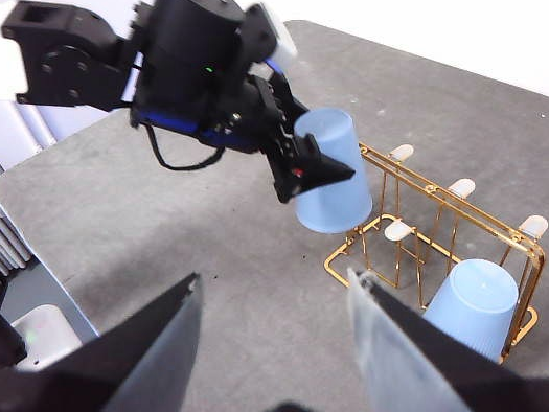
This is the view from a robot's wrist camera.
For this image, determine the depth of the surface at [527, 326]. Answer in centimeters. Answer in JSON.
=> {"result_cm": 52.0}
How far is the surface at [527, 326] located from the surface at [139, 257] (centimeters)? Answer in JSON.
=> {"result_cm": 49.4}
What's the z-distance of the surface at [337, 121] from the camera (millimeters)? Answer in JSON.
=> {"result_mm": 416}
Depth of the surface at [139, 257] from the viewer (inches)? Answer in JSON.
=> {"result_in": 26.3}
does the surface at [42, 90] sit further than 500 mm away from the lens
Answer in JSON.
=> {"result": false}
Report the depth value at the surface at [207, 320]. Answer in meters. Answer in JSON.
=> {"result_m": 0.586}
